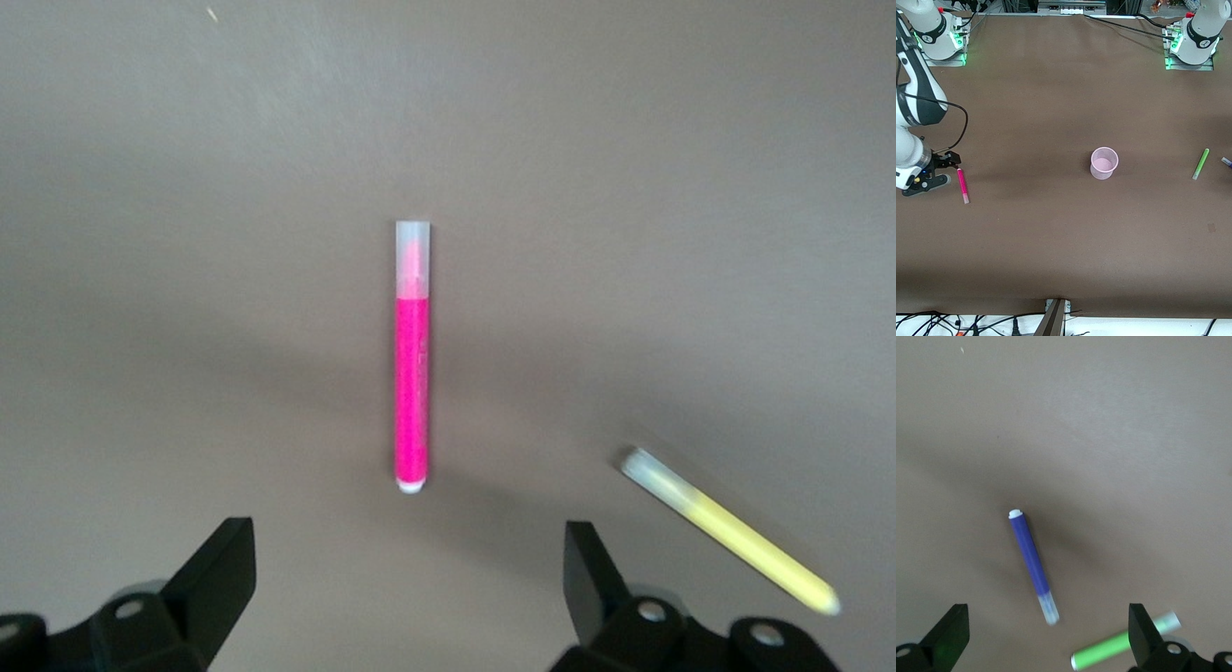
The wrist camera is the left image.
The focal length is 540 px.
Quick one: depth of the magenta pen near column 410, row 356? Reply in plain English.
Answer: The distance between the camera and the magenta pen near column 410, row 356 comes out to 258 mm.
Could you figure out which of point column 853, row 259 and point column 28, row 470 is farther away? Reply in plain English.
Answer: As for point column 853, row 259 and point column 28, row 470, the farther away is point column 28, row 470.
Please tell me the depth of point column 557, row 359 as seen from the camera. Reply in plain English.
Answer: The depth at point column 557, row 359 is 265 mm.
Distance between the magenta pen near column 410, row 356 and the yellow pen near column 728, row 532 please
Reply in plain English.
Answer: The Euclidean distance from the magenta pen near column 410, row 356 to the yellow pen near column 728, row 532 measures 182 mm.
